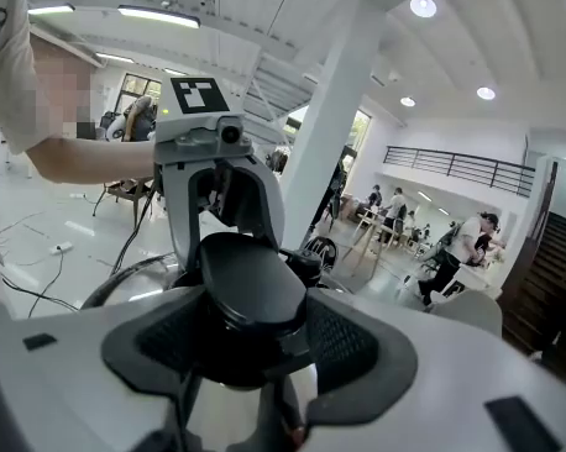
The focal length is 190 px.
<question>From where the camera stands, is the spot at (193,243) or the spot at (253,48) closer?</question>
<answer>the spot at (193,243)</answer>
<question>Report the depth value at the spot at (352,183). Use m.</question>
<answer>6.6 m</answer>
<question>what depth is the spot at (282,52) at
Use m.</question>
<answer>1.9 m</answer>
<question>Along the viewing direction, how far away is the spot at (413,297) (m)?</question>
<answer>2.5 m</answer>
